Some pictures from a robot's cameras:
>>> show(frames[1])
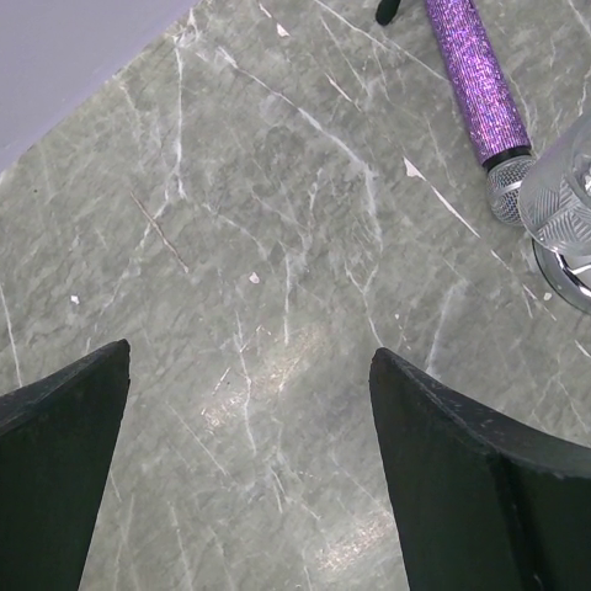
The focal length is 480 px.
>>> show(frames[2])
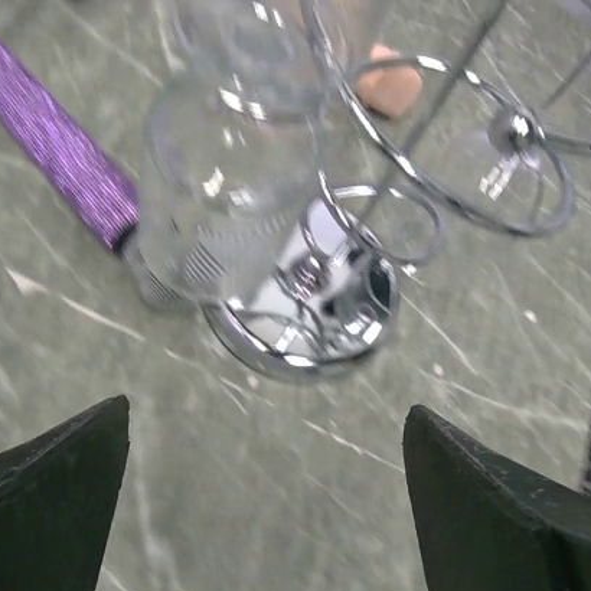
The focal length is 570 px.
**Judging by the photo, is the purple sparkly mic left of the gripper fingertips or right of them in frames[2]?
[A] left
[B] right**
[A] left

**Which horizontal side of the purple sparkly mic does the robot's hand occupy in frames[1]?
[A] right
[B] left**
[B] left

